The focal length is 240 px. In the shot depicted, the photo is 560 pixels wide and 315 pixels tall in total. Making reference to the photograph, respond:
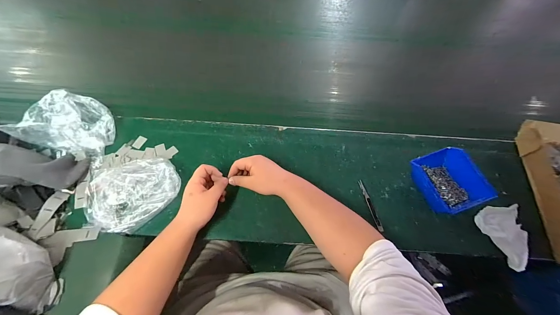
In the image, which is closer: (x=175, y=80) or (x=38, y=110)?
(x=38, y=110)

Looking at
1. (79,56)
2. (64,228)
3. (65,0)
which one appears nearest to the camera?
(64,228)

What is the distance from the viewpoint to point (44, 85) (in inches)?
40.61

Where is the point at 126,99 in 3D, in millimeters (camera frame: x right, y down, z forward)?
(-817, -309, 1254)

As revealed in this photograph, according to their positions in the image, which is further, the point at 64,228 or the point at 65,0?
the point at 65,0

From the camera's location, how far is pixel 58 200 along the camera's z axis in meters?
0.504

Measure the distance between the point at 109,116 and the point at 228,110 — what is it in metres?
0.929

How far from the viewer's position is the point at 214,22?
123.5cm

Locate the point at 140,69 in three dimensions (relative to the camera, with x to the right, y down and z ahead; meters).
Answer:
(-0.734, -0.463, 1.238)

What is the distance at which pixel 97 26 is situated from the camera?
1.059 m

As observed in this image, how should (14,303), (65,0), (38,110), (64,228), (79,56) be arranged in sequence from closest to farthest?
(14,303) < (64,228) < (38,110) < (65,0) < (79,56)

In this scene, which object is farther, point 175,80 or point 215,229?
point 175,80

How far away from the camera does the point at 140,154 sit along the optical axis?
564 millimetres

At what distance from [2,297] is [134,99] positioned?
1102mm

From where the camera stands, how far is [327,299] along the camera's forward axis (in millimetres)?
528

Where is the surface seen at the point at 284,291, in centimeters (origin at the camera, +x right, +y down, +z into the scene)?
(1.0, 29.9, 52.6)

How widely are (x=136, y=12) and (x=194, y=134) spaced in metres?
0.932

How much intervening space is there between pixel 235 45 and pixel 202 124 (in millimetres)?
874

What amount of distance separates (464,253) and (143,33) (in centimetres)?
155.6

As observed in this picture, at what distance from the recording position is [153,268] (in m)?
0.395

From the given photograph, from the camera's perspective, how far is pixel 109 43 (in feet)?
3.670

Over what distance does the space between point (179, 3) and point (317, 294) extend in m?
1.368

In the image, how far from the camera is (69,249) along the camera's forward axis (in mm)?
466
